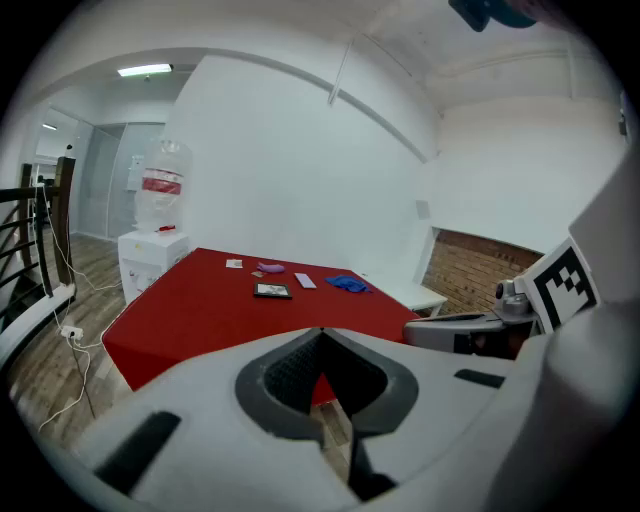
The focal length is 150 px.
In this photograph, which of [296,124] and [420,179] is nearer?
[296,124]

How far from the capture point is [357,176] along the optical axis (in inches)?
43.79

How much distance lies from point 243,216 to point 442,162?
212.2 cm

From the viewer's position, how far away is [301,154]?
2.980 ft

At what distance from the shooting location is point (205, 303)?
402mm

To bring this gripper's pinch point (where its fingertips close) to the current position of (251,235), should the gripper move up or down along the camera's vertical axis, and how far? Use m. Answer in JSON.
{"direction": "up", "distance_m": 0.186}

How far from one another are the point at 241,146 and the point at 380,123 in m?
1.181

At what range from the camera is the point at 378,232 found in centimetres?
135.3

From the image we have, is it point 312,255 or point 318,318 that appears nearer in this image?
point 318,318

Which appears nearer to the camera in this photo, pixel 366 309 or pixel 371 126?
pixel 366 309

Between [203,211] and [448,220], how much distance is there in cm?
212.6

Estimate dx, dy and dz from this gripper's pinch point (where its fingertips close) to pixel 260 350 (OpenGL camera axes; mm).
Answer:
(-42, 0, 37)

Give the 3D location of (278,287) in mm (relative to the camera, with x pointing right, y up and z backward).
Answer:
(-187, -141, -644)

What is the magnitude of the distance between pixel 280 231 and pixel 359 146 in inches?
36.42

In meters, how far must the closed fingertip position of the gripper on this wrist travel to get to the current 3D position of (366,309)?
0.647

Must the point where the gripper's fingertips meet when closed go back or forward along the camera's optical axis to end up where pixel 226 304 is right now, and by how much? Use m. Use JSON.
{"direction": "forward", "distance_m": 0.329}

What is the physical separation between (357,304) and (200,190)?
111.7 cm

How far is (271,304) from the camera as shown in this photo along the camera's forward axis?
52.5 cm

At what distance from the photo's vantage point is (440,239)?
150.4 centimetres

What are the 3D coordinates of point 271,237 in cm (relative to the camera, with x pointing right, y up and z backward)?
(-33.7, 12.3, -99.7)

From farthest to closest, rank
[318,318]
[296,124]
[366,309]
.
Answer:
[296,124] → [366,309] → [318,318]

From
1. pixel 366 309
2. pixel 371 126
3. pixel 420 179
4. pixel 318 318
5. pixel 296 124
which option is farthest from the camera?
pixel 420 179

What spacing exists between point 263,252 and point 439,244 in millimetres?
1865

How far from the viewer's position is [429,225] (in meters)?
1.456

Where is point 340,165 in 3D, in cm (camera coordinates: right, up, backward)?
(14.7, 68.0, -103.5)

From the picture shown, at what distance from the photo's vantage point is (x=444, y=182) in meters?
1.301

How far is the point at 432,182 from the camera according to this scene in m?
1.411
